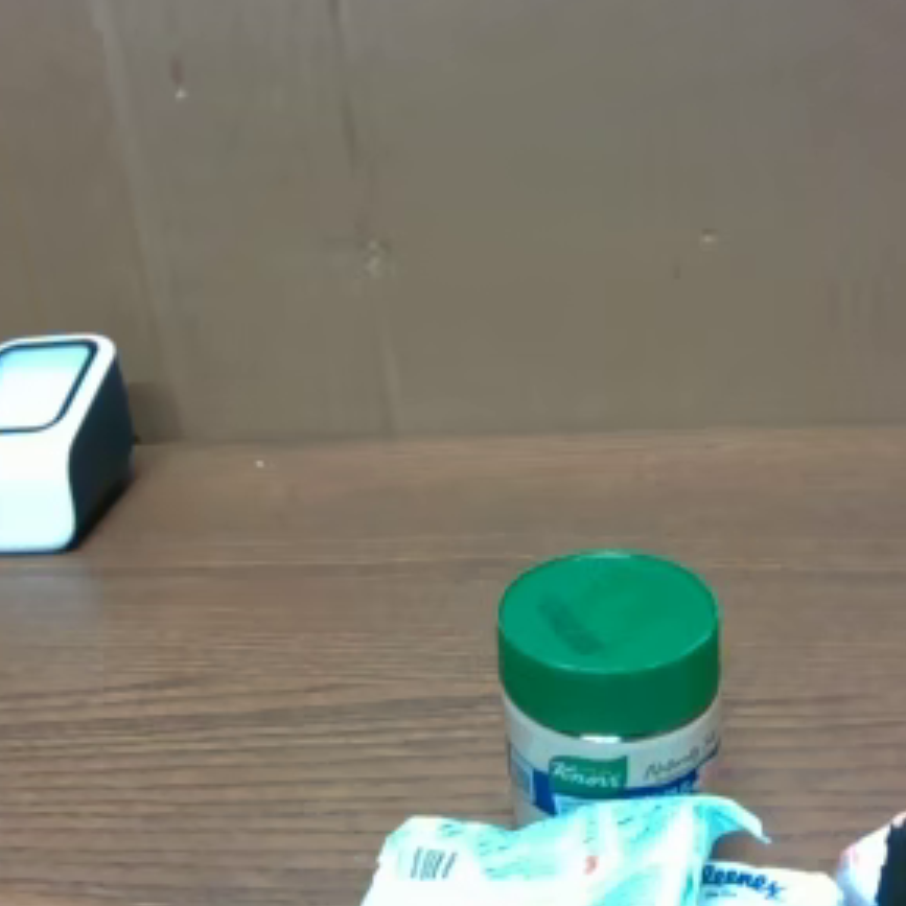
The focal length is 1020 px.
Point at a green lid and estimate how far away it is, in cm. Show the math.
Location: (609, 616)
Edges: (500, 644), (716, 644)
Apparent span = 716 - 500 = 216 px
Actual span ≈ 6.0 cm
Depth = focal length × actual span / apparent span = 1020 × 6.0 / 216 = 28.3 cm
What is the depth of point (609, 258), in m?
0.575
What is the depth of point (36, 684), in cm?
44.9
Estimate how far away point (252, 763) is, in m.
0.386
